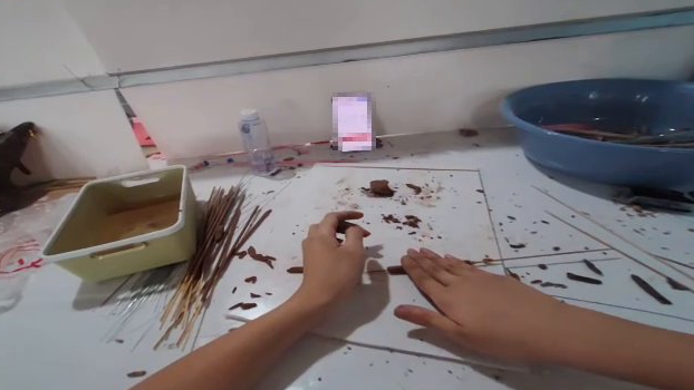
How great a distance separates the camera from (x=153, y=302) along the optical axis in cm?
44.1

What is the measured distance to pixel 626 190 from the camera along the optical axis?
619mm

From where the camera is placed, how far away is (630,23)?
0.69 meters

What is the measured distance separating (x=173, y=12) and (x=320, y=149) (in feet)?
1.55

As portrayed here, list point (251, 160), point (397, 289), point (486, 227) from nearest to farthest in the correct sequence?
point (397, 289)
point (486, 227)
point (251, 160)

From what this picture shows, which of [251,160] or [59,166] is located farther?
[59,166]

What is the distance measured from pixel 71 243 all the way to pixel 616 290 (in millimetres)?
794

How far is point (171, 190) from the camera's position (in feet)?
2.12

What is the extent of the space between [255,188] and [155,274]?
0.935ft

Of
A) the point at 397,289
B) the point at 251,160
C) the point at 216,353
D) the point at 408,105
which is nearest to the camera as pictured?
the point at 216,353

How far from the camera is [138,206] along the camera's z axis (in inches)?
24.52

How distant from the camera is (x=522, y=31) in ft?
2.13

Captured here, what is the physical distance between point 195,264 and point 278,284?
14.2 centimetres

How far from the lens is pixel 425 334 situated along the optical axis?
14.76 inches

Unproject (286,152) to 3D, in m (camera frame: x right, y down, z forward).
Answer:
(-0.155, -0.142, 0.843)

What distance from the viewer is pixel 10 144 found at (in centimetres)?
69.5

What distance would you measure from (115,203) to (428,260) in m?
0.57

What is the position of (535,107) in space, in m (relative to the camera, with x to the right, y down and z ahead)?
(0.391, -0.251, 0.774)

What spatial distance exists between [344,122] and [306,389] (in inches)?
24.43

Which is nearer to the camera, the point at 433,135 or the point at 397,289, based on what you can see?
the point at 397,289

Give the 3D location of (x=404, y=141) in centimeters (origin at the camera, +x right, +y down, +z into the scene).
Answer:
(13.3, -17.3, 84.4)

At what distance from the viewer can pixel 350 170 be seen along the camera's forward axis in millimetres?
726

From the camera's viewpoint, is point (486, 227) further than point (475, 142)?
No
